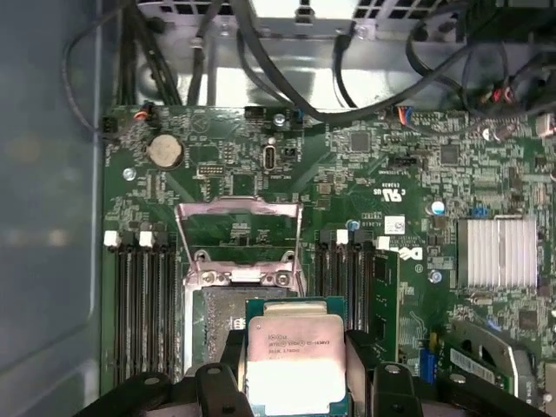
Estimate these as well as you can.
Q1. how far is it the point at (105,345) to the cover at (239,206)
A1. 12.1 centimetres

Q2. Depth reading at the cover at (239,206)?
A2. 21.8 centimetres

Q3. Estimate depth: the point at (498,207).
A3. 22.1 centimetres

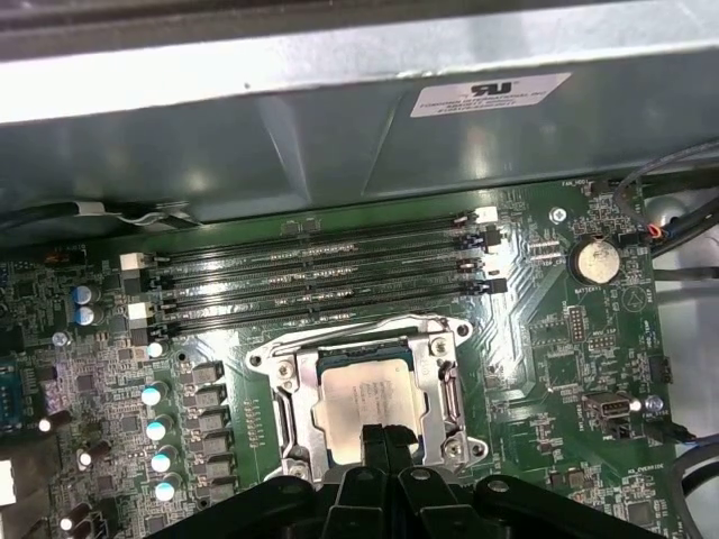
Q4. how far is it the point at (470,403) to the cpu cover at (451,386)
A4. 1.5 centimetres

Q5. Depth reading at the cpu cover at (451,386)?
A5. 19.8 centimetres

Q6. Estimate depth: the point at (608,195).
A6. 20.9 centimetres

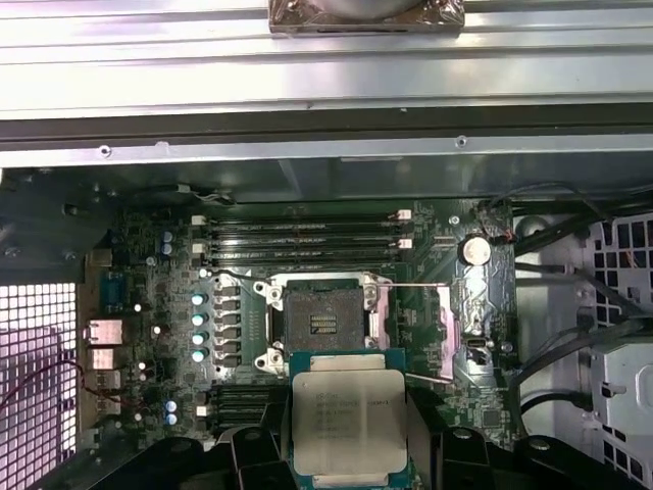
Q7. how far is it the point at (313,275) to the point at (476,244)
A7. 12.2 centimetres

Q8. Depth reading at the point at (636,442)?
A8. 26.6 centimetres

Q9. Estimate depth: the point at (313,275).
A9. 30.0 centimetres

